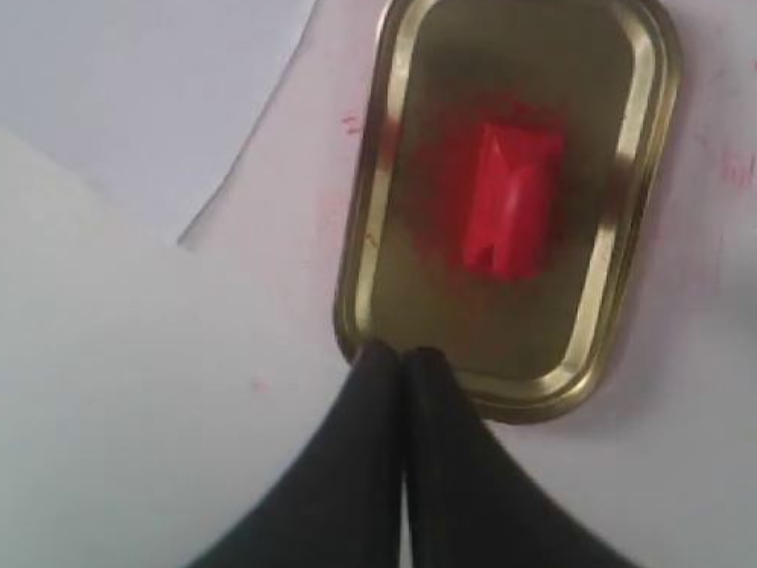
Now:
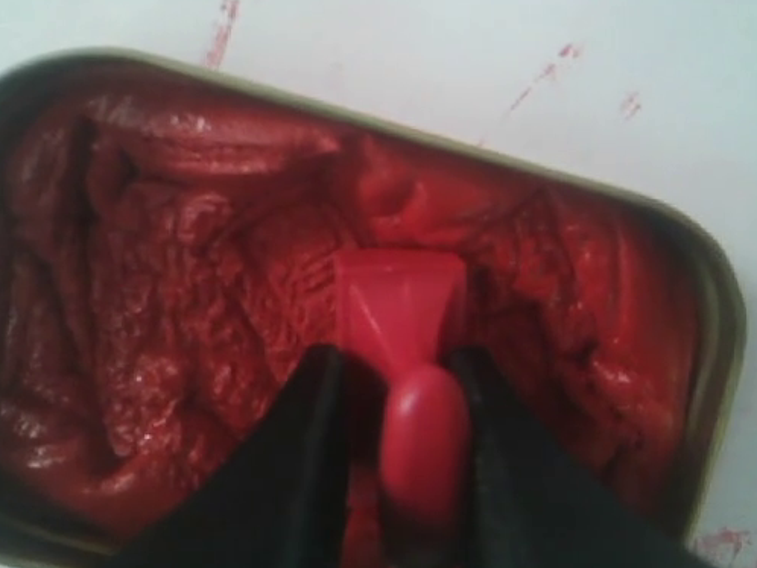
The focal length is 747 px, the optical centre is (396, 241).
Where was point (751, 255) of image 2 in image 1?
out of view
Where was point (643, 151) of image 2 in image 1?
out of view
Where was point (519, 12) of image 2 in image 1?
out of view
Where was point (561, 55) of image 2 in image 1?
out of view
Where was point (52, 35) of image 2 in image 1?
out of view
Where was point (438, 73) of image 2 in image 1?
out of view
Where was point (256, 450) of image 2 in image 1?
on the gripper
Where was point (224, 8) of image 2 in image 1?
out of view
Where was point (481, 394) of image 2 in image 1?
on the gripper
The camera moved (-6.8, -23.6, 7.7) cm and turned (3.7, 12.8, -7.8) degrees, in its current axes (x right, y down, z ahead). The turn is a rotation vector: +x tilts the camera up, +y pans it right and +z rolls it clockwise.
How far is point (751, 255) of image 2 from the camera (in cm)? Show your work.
Match in image 1: out of view, so can't triangulate
Estimated depth ~ 12.3 cm
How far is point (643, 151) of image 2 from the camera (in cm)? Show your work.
Match in image 1: out of view, so can't triangulate
Estimated depth ~ 11.9 cm
